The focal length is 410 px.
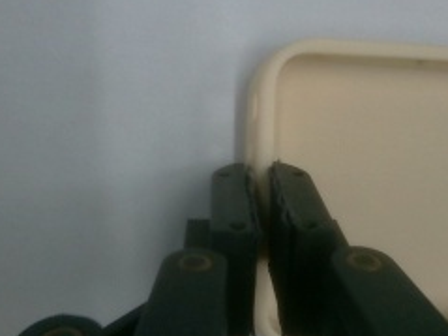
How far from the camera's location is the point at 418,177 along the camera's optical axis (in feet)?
0.34

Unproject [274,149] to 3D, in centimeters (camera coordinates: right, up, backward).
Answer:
(1.2, 0.4, -9.4)

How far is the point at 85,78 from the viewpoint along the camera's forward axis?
0.317 ft

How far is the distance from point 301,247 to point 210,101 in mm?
48

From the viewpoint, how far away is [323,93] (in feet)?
0.32

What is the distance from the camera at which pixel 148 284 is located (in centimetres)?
10.5

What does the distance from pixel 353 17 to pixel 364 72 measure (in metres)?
0.02

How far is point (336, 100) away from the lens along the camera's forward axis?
0.10 m

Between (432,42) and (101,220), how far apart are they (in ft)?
0.34

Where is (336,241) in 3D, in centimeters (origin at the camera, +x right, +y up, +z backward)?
(2.0, -1.3, -7.2)

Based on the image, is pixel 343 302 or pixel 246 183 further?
pixel 246 183

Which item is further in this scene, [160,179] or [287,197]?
[160,179]

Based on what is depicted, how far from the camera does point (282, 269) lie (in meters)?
0.08

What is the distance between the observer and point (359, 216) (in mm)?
101

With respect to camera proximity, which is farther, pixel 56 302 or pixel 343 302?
pixel 56 302

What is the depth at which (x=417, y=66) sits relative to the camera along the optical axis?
101mm

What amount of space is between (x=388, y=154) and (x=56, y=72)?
0.271 feet

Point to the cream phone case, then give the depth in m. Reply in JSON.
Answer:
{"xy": [445, 207], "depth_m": 0.107}
